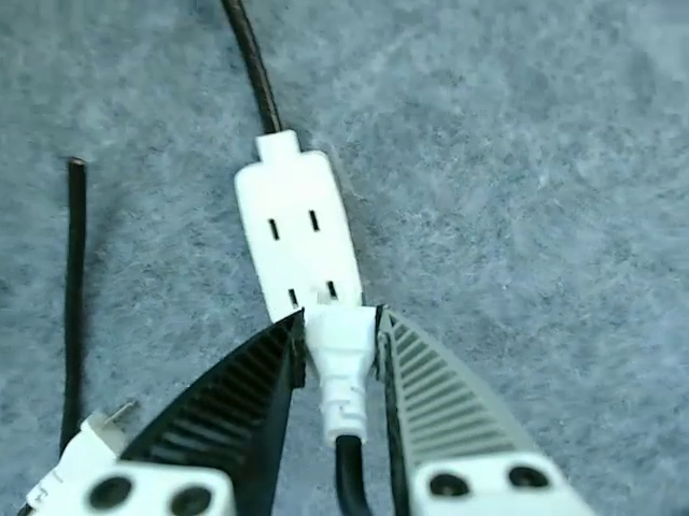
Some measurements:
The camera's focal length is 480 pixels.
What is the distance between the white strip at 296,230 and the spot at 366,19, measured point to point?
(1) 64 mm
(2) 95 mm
(1) 64 mm
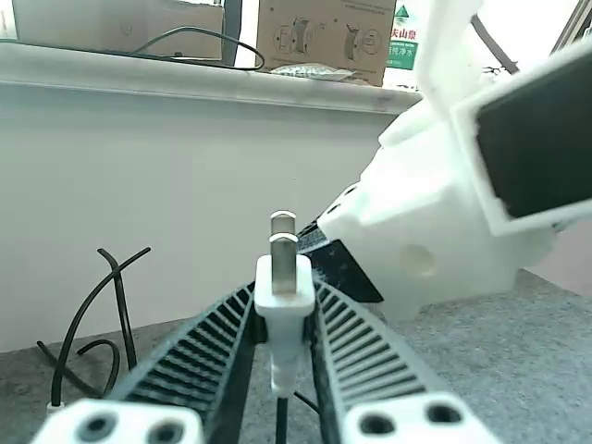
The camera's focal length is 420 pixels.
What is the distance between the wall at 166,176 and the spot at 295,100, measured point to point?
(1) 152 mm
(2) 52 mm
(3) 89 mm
(1) 152 mm
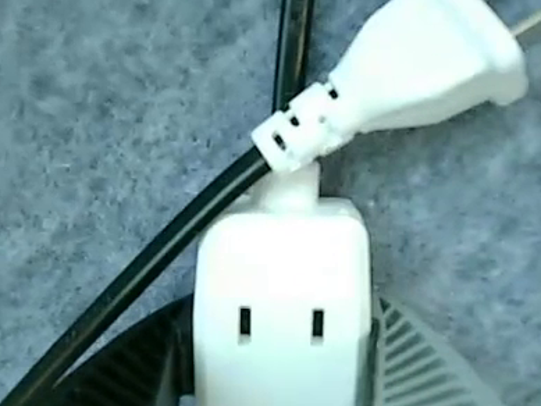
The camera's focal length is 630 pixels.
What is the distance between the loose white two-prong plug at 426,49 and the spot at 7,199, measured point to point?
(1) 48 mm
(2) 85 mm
(2) 85 mm
